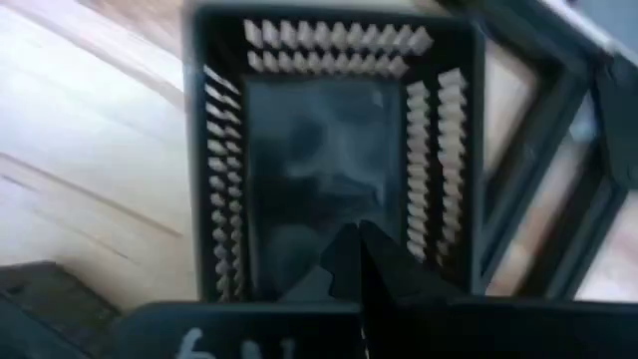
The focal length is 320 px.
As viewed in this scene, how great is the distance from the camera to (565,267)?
19.3cm

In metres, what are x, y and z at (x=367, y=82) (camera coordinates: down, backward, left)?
(-0.053, -0.171, -0.022)

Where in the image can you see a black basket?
[329, 171]

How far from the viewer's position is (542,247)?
0.645 feet

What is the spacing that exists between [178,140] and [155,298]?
83 millimetres

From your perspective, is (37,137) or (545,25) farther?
(545,25)

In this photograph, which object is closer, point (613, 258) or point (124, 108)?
point (124, 108)

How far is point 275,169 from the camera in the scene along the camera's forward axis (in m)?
0.168

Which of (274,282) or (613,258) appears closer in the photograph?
(274,282)

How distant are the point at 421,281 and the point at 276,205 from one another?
0.114 m

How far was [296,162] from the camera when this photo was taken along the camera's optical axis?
170 millimetres

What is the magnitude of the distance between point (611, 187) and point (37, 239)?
320 mm

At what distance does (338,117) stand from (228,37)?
0.065m

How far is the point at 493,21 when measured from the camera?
0.178 meters

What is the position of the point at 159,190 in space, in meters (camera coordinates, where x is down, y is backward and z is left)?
(0.005, -0.162, 0.084)

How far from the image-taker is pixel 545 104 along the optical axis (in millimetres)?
185

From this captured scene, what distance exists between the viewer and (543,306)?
35 mm

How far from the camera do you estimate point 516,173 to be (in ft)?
0.603
